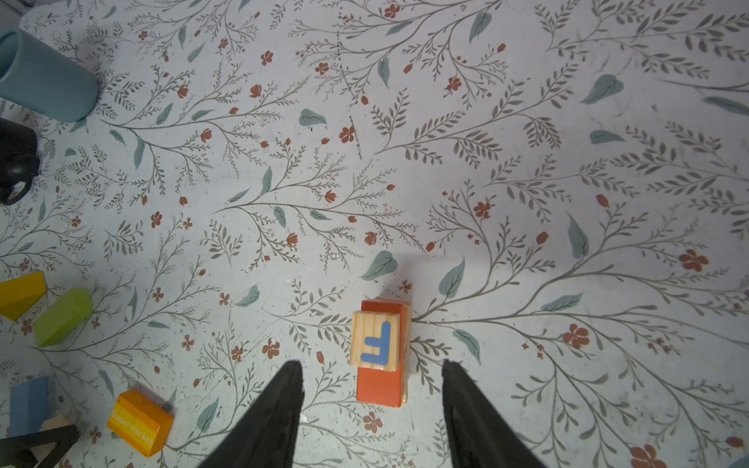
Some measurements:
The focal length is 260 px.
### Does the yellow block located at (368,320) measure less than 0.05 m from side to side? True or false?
true

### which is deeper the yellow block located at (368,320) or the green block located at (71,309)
green block

